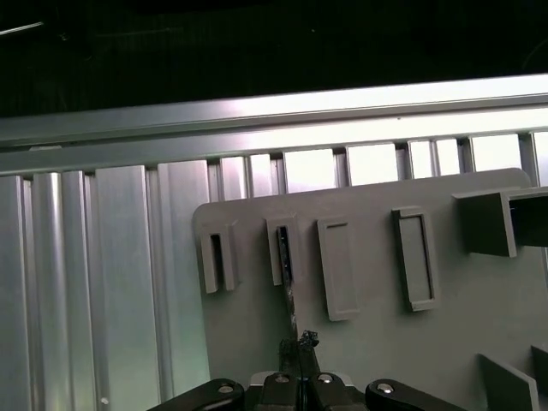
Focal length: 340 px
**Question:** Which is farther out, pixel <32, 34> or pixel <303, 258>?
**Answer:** pixel <32, 34>

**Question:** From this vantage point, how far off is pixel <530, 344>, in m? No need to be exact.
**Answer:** 0.20 m

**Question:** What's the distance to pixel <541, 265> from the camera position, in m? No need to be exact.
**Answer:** 0.21 m

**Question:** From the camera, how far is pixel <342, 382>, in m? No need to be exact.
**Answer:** 0.11 m

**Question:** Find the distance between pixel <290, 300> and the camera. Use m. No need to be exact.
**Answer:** 0.19 m

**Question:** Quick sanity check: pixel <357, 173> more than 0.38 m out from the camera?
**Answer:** no

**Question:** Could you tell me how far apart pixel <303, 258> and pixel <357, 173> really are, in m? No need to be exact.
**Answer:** 0.06 m

